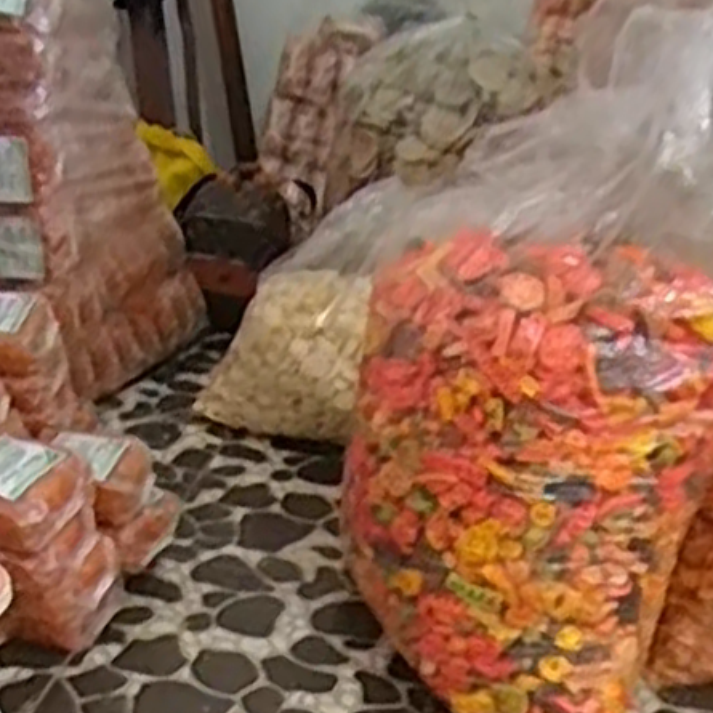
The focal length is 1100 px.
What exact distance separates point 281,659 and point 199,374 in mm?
760

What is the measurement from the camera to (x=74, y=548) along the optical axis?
110.2 cm

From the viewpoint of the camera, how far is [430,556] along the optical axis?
1072mm

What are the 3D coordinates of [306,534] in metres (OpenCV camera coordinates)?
(-0.064, 0.230, 1.414)

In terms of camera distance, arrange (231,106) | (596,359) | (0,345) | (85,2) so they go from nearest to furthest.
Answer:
(596,359)
(0,345)
(85,2)
(231,106)

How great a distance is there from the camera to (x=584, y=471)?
102.5 centimetres

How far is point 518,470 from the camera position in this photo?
40.42 inches

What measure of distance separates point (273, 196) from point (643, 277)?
0.964 meters

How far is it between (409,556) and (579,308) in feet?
0.942

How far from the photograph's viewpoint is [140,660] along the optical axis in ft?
3.798

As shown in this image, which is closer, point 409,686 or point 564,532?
point 564,532

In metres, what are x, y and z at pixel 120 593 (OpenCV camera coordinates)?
(-0.270, 0.272, 1.229)

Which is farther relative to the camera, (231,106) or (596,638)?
(231,106)

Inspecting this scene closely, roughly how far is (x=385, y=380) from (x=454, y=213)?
0.574ft

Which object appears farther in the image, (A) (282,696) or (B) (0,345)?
(B) (0,345)

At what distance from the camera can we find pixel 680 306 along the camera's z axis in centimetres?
102.1

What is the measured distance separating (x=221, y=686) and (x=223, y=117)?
134.7cm

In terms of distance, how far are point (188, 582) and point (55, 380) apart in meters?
0.303

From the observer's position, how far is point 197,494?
148.4cm

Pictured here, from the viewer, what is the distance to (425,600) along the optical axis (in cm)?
108.4

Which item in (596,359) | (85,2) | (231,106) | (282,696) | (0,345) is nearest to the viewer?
(596,359)

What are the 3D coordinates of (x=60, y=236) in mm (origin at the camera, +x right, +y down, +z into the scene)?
(-403, -164, 1490)

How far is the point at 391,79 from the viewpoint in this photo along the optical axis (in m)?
1.673
